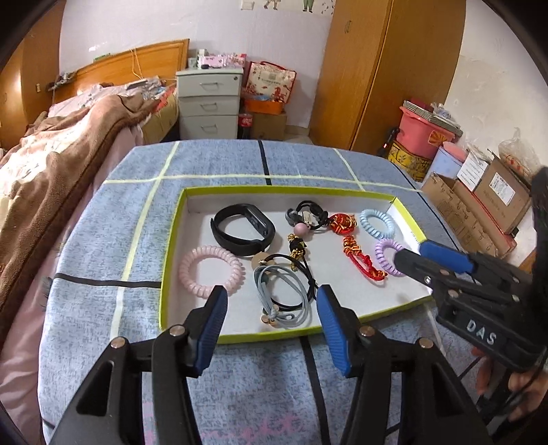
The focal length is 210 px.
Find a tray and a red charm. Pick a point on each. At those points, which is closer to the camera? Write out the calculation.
Tray: pixel (372, 300), depth ≈ 18.1 cm
Red charm: pixel (343, 224), depth ≈ 23.0 cm
Comparison: 18.1 < 23.0
Answer: tray
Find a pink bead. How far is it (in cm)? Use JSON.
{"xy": [301, 229], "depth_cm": 21.3}
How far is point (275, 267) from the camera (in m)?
0.182
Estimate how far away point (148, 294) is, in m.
0.154
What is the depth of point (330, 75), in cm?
111.3
